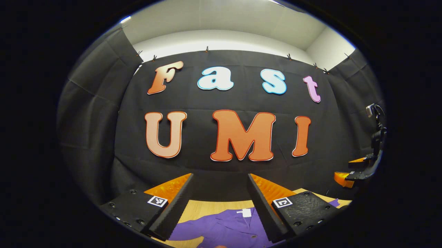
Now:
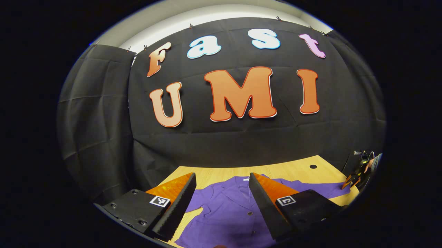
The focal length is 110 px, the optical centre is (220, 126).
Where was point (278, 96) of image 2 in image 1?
[276, 141]
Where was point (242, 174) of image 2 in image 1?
[233, 207]
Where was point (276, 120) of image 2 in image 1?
[271, 162]
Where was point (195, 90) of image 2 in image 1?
[199, 125]
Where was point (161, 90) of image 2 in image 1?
[160, 114]
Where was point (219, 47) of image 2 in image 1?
[232, 83]
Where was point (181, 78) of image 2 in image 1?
[186, 108]
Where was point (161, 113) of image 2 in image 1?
[154, 139]
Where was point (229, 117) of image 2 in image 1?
[229, 158]
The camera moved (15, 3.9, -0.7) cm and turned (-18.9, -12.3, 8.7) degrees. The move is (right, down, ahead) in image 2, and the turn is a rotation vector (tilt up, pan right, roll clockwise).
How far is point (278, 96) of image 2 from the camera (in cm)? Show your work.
Same point in image 1: (276, 141)
Lens distortion: too large to triangulate
Depth by eye ≈ 53.6 cm
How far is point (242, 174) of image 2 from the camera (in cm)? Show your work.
Same point in image 1: (233, 207)
Lens distortion: too large to triangulate
Depth by eye ≈ 69.3 cm
